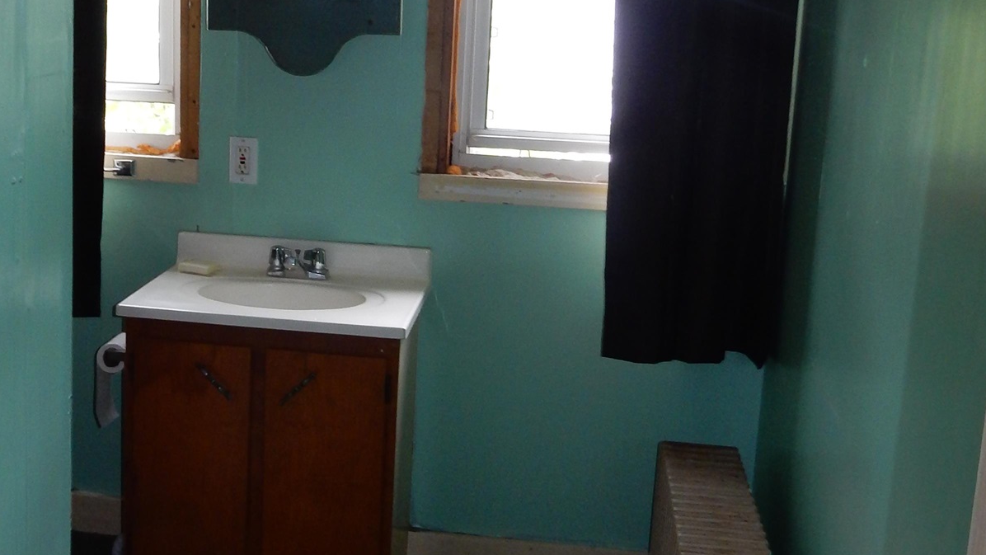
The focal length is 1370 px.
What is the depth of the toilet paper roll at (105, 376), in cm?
317.0
